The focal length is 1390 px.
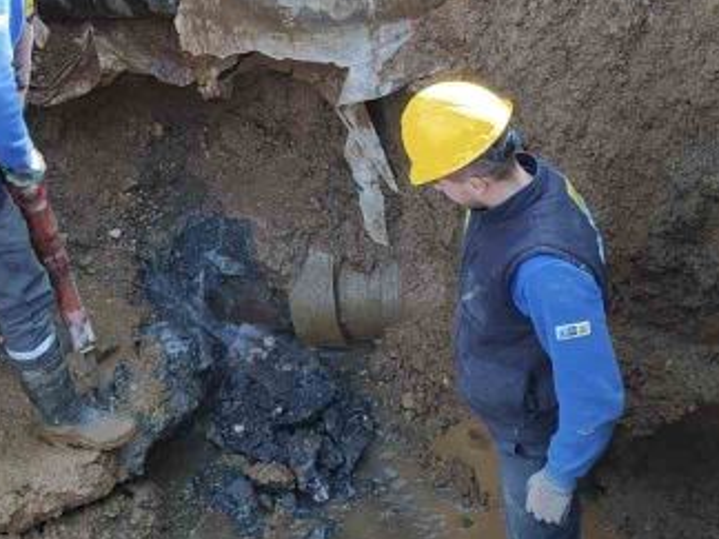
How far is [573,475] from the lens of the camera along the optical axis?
3.34 m

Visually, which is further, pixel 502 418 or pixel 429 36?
pixel 429 36

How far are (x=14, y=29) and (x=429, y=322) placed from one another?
2.03m

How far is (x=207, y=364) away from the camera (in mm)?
5067

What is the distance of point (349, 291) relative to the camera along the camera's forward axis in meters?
5.17

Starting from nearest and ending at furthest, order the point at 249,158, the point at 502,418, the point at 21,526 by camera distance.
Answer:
the point at 502,418 → the point at 21,526 → the point at 249,158

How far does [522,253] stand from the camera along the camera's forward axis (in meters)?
3.14

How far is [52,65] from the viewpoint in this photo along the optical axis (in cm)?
495

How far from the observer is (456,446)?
4937mm

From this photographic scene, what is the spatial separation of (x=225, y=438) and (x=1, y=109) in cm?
185

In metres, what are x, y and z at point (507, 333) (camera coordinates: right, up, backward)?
(0.34, -0.15, -3.35)

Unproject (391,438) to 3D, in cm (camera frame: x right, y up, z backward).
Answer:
(11, -59, -507)

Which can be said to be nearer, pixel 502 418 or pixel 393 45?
pixel 502 418

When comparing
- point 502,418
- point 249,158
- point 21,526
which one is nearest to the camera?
point 502,418

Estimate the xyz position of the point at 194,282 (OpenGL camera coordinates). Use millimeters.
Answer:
(-630, -50, -5296)

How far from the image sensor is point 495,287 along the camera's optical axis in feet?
10.6

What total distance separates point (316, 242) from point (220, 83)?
0.71 metres

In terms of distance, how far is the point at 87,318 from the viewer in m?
4.79

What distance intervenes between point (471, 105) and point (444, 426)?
213 centimetres

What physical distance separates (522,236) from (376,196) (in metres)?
1.92

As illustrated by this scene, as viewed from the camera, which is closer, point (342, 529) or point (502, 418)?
point (502, 418)

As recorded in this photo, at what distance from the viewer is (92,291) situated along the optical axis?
5.15m

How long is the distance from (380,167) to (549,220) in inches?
74.0
